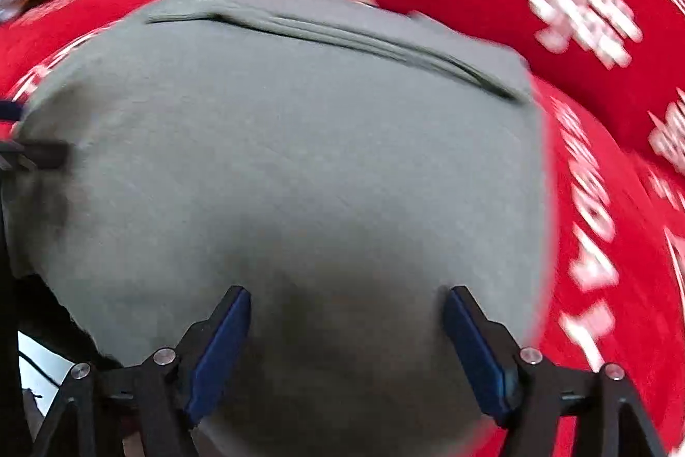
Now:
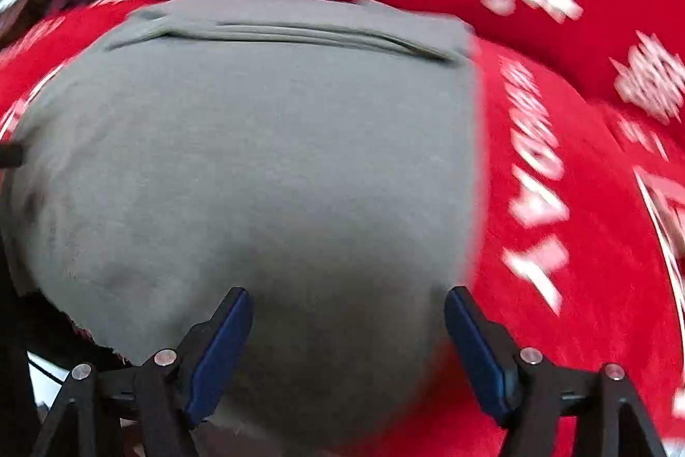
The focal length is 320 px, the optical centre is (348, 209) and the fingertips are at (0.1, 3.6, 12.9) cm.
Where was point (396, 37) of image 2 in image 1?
[465, 64]
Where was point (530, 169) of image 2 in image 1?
[588, 229]
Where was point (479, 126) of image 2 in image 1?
[548, 179]
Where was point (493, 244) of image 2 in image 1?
[554, 308]
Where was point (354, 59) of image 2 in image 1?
[417, 79]
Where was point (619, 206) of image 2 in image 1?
[653, 269]
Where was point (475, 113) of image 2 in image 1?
[543, 163]
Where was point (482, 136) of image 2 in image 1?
[551, 191]
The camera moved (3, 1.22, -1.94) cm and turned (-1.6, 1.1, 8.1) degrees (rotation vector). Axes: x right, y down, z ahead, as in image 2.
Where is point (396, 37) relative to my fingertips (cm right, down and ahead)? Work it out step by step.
In image 1: (465, 64)
Lens distortion: too large to triangulate
Depth ≈ 24.0 cm
Right of the camera ≈ 4.0 cm
Down from the camera ≈ -14.5 cm
From the fingertips = (right, down, depth) - fingertips = (4.0, -14.5, 24.0) - (0.1, 3.6, 12.9) = (3.9, -18.1, 11.1) cm
Is that point where the fingertips would close? no
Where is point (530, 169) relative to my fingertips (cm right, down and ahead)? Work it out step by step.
In image 1: (588, 229)
Lens distortion: too large to triangulate
Depth ≈ 18.5 cm
Right of the camera ≈ 11.9 cm
Down from the camera ≈ -2.7 cm
From the fingertips = (right, down, depth) - fingertips = (11.9, -2.7, 18.5) - (0.1, 3.6, 12.9) = (11.8, -6.3, 5.6) cm
Is that point where the fingertips would close? no
